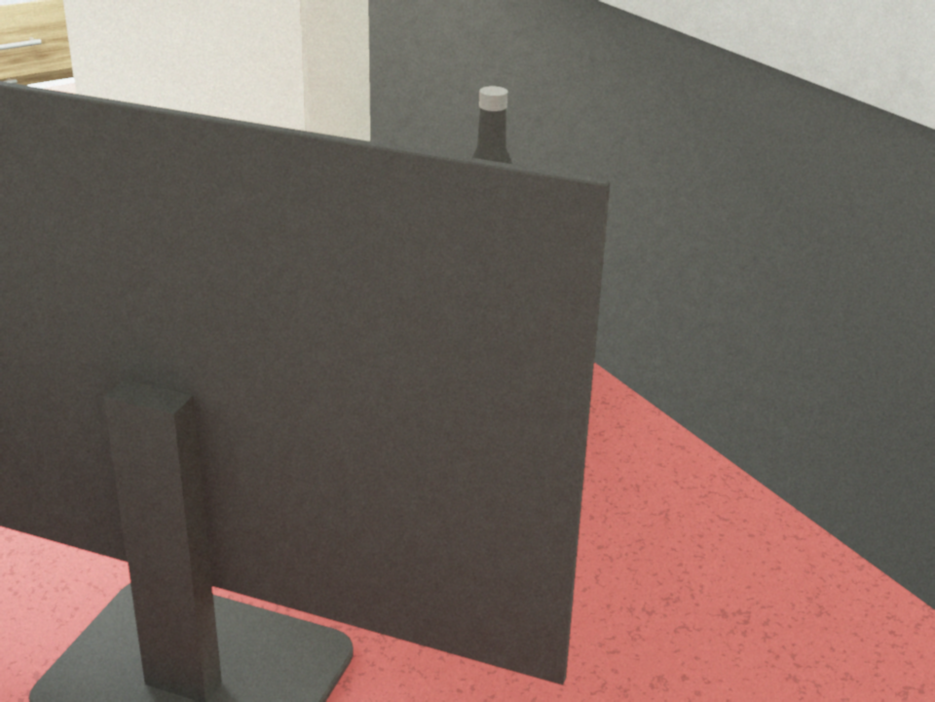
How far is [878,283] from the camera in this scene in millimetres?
3381

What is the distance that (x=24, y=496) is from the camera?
3.252 feet

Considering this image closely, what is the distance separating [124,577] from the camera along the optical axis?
1.131 m

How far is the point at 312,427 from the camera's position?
2.799 feet

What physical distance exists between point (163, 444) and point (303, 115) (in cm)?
32.2

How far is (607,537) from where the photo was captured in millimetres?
1197

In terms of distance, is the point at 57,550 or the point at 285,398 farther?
the point at 57,550

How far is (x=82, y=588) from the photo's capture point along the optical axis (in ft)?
3.667

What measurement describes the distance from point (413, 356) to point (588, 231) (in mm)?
149

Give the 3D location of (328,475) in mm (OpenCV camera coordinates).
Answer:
(-95, 85, 868)

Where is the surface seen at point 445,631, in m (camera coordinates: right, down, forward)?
(-0.015, 0.198, 0.900)

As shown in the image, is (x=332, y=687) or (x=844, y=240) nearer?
(x=332, y=687)

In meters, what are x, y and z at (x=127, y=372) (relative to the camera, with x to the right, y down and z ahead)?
(-0.238, 0.015, 0.889)

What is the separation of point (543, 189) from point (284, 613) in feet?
1.766

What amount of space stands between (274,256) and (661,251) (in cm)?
280.7

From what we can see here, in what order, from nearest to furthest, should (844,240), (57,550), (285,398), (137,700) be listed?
(285,398) < (137,700) < (57,550) < (844,240)

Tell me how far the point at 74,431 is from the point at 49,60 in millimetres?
2002

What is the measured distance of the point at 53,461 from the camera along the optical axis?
0.960 m

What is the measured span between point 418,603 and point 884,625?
17.75 inches

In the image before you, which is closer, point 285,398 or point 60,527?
point 285,398

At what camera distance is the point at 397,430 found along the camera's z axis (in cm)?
82.8

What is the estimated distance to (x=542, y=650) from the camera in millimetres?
877

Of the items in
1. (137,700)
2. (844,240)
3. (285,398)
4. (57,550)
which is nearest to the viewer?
(285,398)
